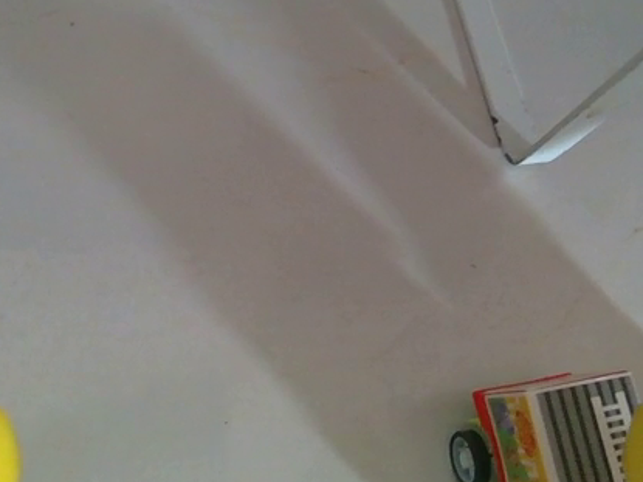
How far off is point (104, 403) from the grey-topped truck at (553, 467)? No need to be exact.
approx. 96mm
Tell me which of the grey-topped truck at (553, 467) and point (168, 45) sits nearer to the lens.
the grey-topped truck at (553, 467)
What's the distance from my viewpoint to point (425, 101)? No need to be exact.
approx. 182mm
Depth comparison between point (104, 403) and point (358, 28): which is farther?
point (358, 28)
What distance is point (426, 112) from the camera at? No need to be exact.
approx. 181mm
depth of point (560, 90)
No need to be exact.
approx. 196mm
